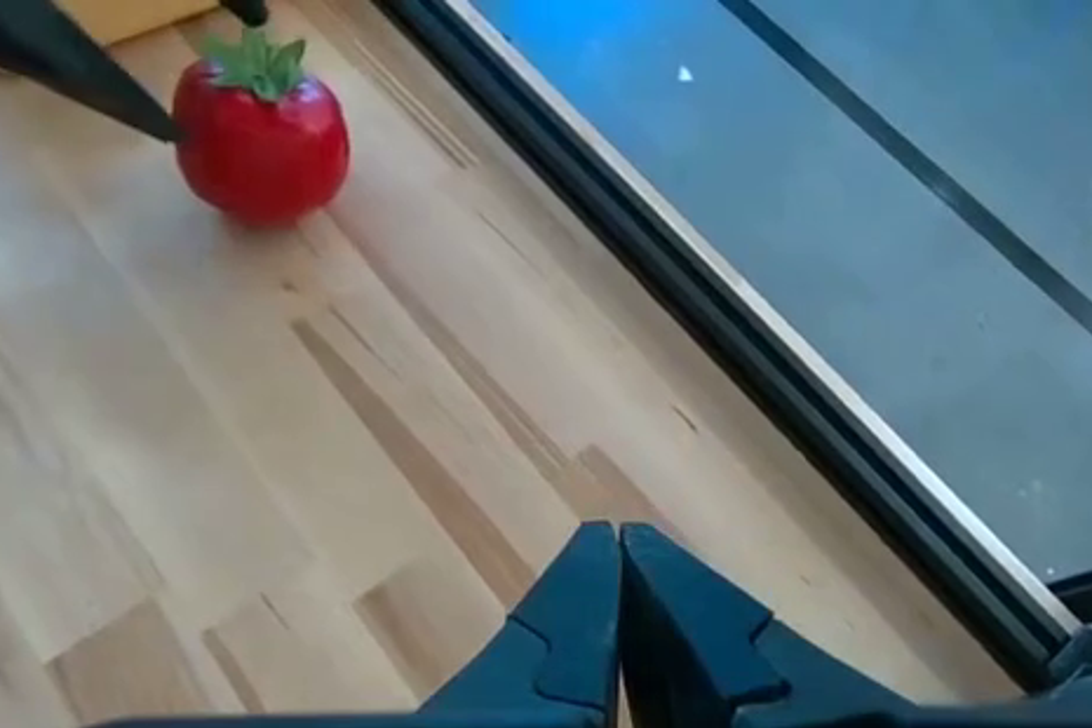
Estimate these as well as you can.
In reality, the red fruit is 6.6 cm wide.
